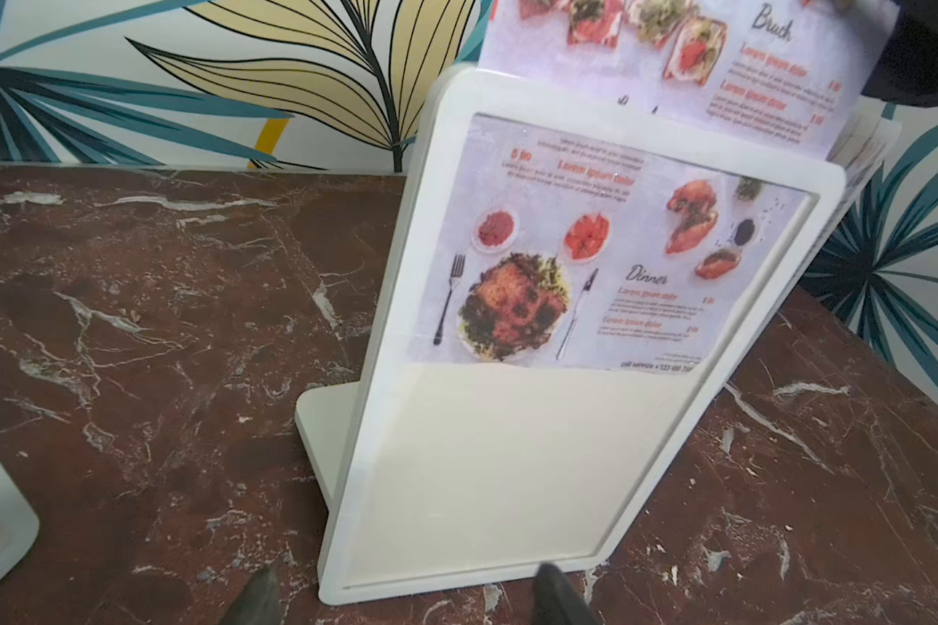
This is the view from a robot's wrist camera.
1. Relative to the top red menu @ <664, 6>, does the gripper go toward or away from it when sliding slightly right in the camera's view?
toward
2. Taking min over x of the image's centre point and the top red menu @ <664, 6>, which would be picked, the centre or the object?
the centre
